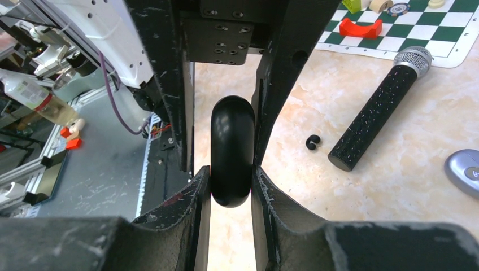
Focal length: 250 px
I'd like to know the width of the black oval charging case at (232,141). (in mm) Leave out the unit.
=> 23
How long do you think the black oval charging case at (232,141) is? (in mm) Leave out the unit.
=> 61
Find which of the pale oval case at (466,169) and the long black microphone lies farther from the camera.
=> long black microphone
